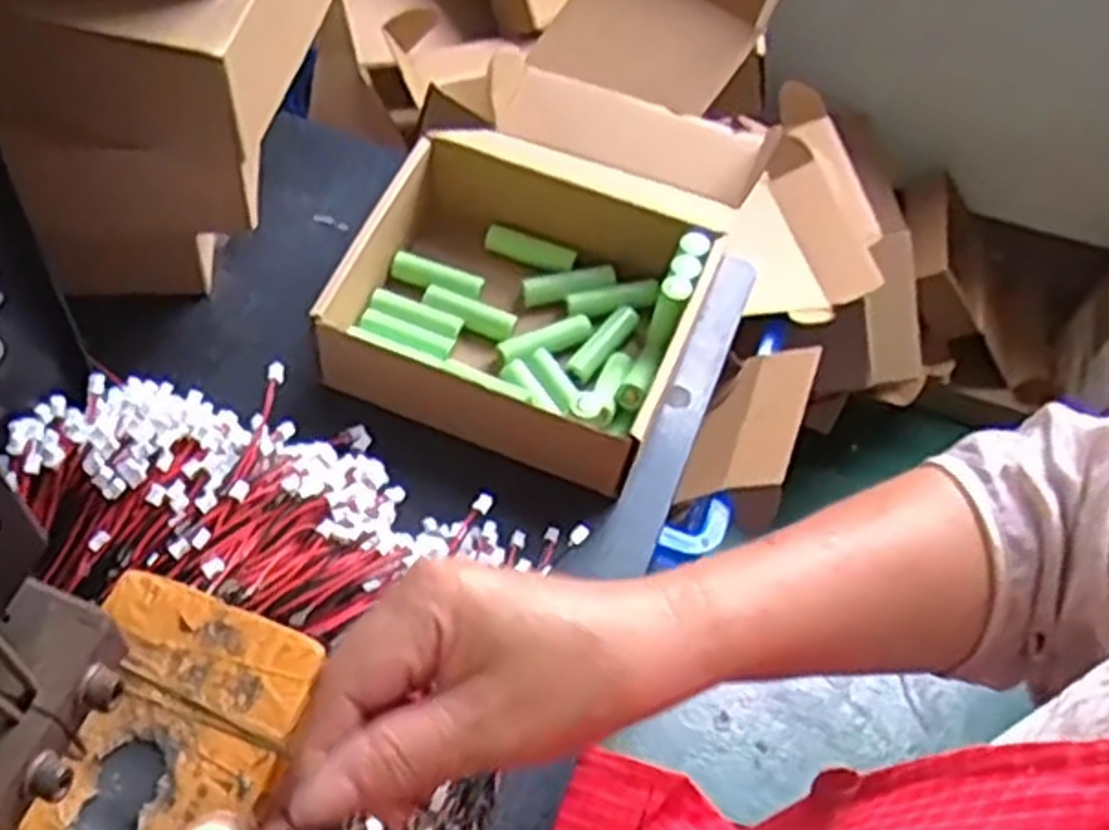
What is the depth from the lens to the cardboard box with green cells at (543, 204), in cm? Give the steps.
Edge pixels: (355, 236), (678, 365)
Physical span across the line of sight ≈ 17.4 cm
Span in pixels = √((678 - 355)² + (365 - 236)²) = 348 px
Focal length ≈ 1050 px
Distance = focal length × physical span / span in pixels = 1050 × 17.4 / 348 = 52.5 cm
